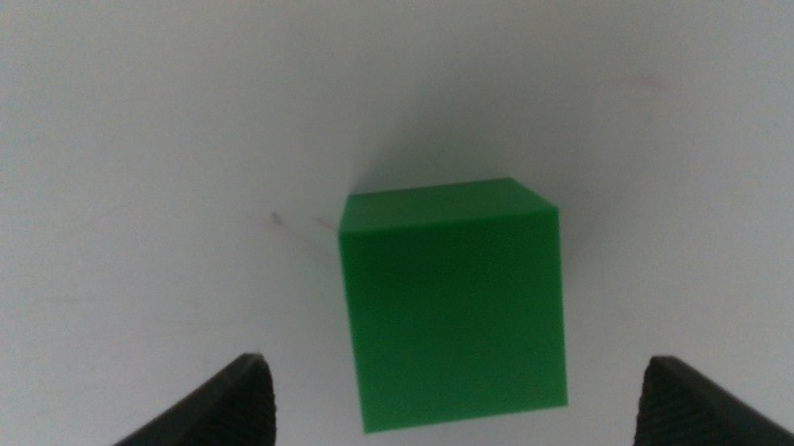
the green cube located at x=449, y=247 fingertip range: 0.032 meters
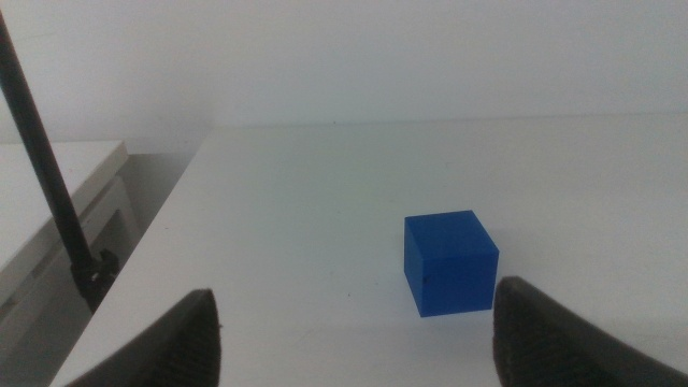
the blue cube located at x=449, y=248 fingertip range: 0.204 meters
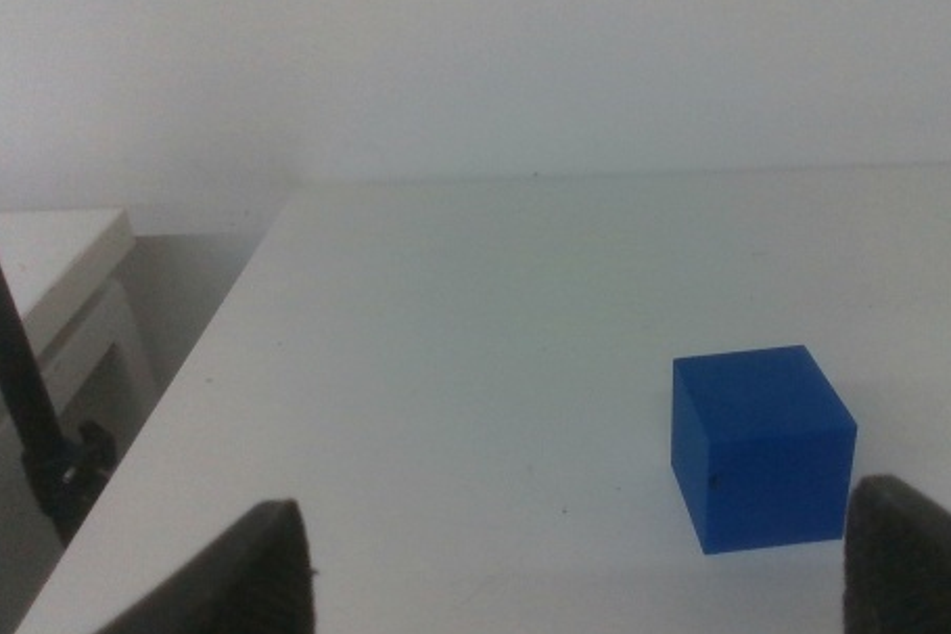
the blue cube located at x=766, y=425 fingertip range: 0.201 meters
